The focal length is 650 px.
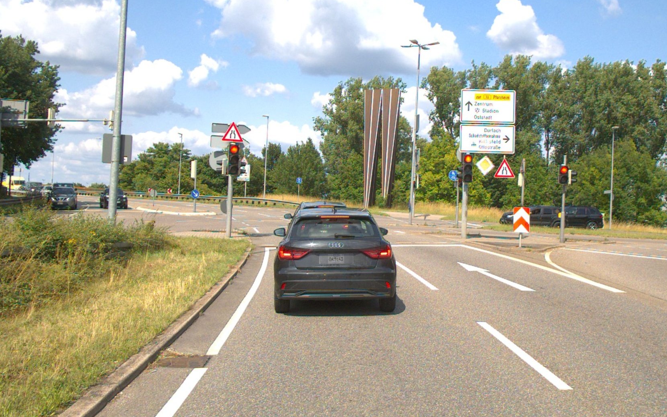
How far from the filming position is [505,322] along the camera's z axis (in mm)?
8356

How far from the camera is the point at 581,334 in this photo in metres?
7.73

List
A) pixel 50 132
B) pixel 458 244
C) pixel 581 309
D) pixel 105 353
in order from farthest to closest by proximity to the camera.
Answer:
1. pixel 50 132
2. pixel 458 244
3. pixel 581 309
4. pixel 105 353

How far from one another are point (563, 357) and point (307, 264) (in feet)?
11.8

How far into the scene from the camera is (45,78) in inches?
2247

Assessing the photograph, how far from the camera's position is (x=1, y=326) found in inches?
251

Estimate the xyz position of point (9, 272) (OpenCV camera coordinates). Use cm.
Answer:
(-383, 72, 781)

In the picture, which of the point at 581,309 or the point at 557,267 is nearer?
the point at 581,309

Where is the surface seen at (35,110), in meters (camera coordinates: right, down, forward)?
(-20.93, -6.58, 46.42)

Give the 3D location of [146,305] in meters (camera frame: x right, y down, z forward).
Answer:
(-2.38, 1.18, 8.35)

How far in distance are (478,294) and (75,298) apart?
6205 mm

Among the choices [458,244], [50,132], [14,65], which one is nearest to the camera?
[458,244]

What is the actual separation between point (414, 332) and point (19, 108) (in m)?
39.5

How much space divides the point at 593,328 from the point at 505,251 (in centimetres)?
1184

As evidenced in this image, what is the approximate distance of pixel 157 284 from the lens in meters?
10.3

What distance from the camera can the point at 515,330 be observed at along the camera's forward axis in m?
7.98

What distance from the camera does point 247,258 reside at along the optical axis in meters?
16.6

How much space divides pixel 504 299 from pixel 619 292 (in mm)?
2422

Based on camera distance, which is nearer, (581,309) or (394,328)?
(394,328)

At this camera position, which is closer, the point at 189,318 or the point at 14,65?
the point at 189,318

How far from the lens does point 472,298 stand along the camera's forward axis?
10.4m

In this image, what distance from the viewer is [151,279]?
1097 cm

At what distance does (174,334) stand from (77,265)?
2531 mm
